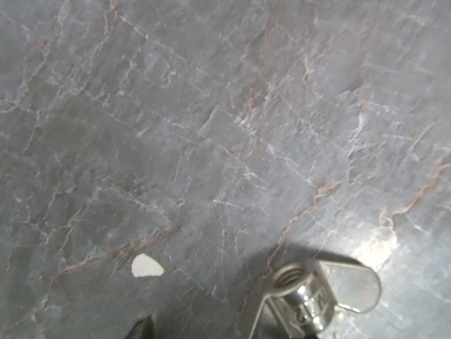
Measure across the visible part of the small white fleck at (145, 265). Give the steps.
Actual span ≈ 1.1 cm
Edge pixels: (131, 266), (160, 264)
Apparent span = √((160 − 131)² + (266 − 264)²) = 29 px
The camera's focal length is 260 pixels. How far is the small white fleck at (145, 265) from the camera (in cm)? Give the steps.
Distance = focal length × actual span / apparent span = 260 × 1.1 / 29 = 9.9 cm
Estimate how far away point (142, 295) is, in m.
0.10
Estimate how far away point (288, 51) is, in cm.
9.9
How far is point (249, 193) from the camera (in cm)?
9.9
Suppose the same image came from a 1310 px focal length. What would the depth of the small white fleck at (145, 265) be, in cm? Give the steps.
Distance = focal length × actual span / apparent span = 1310 × 1.1 / 29 = 49.7 cm
